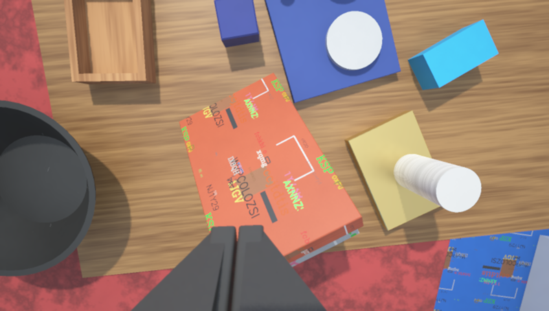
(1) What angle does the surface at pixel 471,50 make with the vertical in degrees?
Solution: 90 deg.
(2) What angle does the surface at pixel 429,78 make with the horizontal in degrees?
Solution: 90 deg.
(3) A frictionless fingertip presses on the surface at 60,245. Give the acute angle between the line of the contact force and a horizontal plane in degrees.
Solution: 29 deg.
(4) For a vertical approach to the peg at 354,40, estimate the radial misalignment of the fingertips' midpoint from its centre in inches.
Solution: 5.0 inches.
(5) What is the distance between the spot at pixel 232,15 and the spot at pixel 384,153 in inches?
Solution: 6.7 inches.
